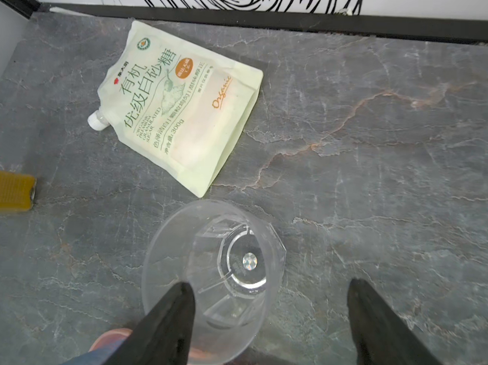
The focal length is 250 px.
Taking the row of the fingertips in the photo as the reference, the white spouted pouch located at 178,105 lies above it.
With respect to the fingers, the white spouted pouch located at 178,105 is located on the left.
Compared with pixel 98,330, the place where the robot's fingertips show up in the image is higher.
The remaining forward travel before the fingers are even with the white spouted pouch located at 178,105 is 8.3 inches.
